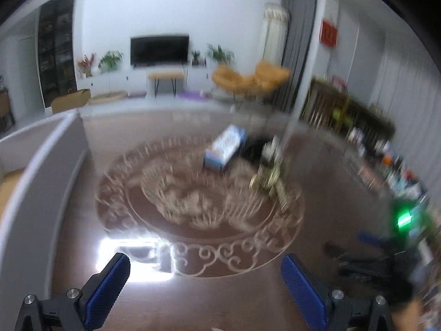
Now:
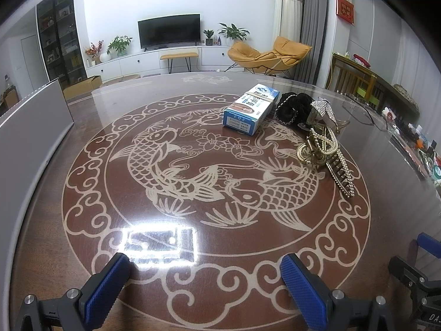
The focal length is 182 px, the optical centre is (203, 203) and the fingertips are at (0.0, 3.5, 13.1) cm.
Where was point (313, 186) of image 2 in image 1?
[258, 204]
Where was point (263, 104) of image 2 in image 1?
[231, 147]
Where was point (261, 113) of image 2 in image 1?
[228, 155]
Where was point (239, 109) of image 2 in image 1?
[213, 152]
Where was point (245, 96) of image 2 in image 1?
[219, 139]
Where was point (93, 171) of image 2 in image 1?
[117, 191]
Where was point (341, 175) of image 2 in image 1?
[280, 197]
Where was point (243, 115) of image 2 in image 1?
[215, 158]
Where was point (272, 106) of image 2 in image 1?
[238, 148]
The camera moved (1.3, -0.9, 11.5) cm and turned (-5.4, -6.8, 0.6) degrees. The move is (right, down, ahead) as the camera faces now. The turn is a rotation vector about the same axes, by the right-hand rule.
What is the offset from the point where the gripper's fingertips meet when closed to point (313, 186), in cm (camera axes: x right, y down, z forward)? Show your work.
Same point in image 1: (258, 204)
Lens distortion: too large to triangulate
Estimated depth ≈ 15.6 cm
Right of the camera ≈ 10.9 cm
Down from the camera ≈ -1.6 cm
Offset = (right, down, depth) − fingertips = (10.9, -1.6, 15.6) − (0.0, 3.5, 13.1) = (10.9, -5.1, 2.5) cm
Would closing now pinch that exact spot? no
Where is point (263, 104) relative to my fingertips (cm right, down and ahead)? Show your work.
Same point in image 1: (231, 147)
Lens distortion: too large to triangulate
Estimated depth ≈ 21.0 cm
Right of the camera ≈ 8.0 cm
Down from the camera ≈ -13.4 cm
Offset = (right, down, depth) − fingertips = (8.0, -13.4, 21.0) − (0.0, 3.5, 13.1) = (8.0, -16.9, 7.9) cm
Would closing now pinch that exact spot? no
